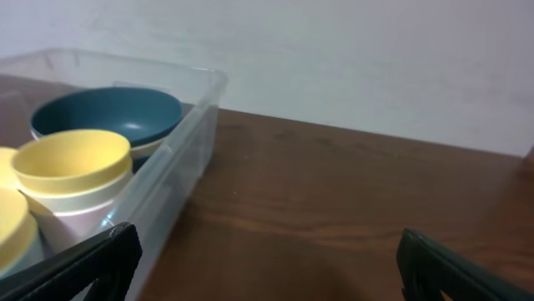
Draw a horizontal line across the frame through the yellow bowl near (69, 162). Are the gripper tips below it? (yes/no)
Yes.
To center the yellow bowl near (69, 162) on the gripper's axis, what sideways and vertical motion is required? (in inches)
Shift 6.2 inches left and 1.1 inches down.
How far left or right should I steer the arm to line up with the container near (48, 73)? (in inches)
Best guess: 12.3 inches left.
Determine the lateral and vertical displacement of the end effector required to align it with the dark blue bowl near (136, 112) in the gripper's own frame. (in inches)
It's 7.4 inches left and 1.7 inches down.
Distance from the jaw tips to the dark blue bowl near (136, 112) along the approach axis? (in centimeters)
Roughly 30.7 centimeters ahead of the tips.
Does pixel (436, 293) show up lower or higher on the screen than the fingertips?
In the picture, pixel (436, 293) appears lower than the fingertips.
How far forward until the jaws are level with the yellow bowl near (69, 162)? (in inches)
4.7 inches along the approach axis.
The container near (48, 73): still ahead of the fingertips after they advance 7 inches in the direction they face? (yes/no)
Yes.
